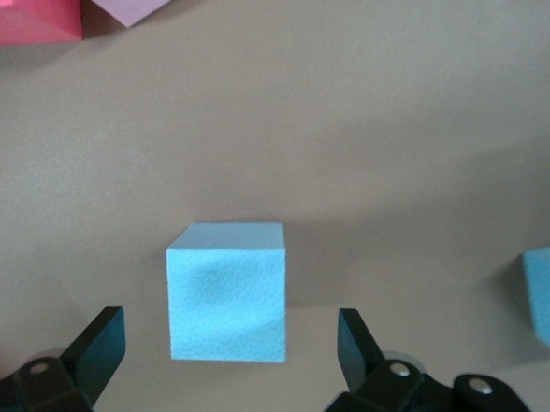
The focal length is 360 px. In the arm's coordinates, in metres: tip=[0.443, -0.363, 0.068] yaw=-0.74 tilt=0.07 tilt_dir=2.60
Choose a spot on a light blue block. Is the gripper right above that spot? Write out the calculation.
Light blue block: pixel (226, 267)
Going straight down, the gripper lands at: (234, 315)
Offset right in the image: about -0.003 m
Offset up in the image: about 0.024 m
Image right, in the arm's axes = (cos(yaw), sin(yaw)) = (cos(-0.74), sin(-0.74)) = (0.738, -0.674)
Image up, in the arm's axes = (-sin(yaw), cos(yaw)) = (0.674, 0.738)
Move = offset right * image right + offset up * image up = -0.003 * (0.738, -0.674) + 0.024 * (0.674, 0.738) = (0.014, 0.020) m
Goal = tip + move = (0.443, -0.363) + (0.014, 0.020) = (0.457, -0.343) m
Distance to move = sqrt(0.014^2 + 0.020^2) = 0.024 m
Lined up (within 0.02 m)? 0.024 >= 0.02, so no
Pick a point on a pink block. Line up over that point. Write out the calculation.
Pink block: pixel (4, 3)
Going straight down, the gripper lands at: (234, 315)
Offset right in the image: about -0.108 m
Offset up in the image: about 0.153 m
Image right, in the arm's axes = (cos(yaw), sin(yaw)) = (cos(-0.74), sin(-0.74)) = (0.738, -0.674)
Image up, in the arm's axes = (-sin(yaw), cos(yaw)) = (0.674, 0.738)
Move = offset right * image right + offset up * image up = -0.108 * (0.738, -0.674) + 0.153 * (0.674, 0.738) = (0.023, 0.186) m
Goal = tip + move = (0.443, -0.363) + (0.023, 0.186) = (0.466, -0.177) m
Distance to move = sqrt(0.023^2 + 0.186^2) = 0.187 m
Lined up to begin with (within 0.02 m)? 0.187 >= 0.02, so no
